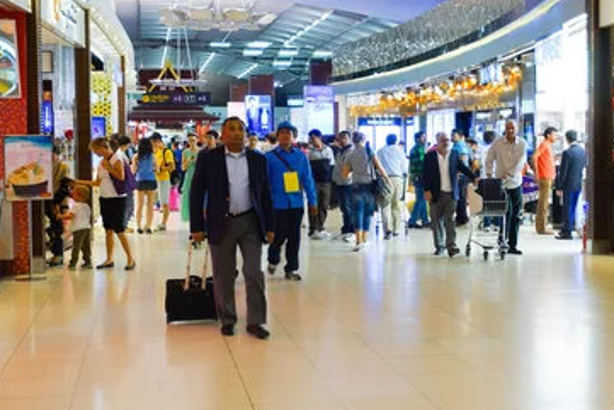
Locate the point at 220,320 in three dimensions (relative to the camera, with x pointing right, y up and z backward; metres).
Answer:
(-0.62, -0.83, -6.90)

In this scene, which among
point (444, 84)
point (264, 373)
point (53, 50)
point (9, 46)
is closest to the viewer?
point (264, 373)

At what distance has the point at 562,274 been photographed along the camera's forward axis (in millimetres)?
9447

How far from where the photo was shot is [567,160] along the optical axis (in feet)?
43.0

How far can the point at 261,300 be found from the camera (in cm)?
675

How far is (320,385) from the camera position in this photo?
17.2ft

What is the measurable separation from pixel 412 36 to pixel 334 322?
754 inches

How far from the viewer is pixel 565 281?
898 centimetres

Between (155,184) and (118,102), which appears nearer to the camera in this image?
(155,184)

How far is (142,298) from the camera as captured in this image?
8.48 meters

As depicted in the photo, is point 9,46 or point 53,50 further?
point 53,50

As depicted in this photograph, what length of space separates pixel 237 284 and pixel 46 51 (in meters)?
6.28

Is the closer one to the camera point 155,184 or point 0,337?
point 0,337

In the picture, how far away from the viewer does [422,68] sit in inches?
968

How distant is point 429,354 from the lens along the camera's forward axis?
5965 millimetres

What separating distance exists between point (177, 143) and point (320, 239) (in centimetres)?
1592

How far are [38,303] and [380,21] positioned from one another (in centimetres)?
2772

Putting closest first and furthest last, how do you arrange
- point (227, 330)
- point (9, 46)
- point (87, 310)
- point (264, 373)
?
1. point (264, 373)
2. point (227, 330)
3. point (87, 310)
4. point (9, 46)

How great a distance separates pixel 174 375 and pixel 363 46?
87.5ft

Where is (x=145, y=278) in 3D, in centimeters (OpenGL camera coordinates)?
(-163, -74, -980)

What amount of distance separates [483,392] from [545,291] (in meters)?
3.58

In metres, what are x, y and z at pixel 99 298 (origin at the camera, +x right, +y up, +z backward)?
(-1.81, -0.82, -8.51)

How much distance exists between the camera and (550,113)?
1515 centimetres
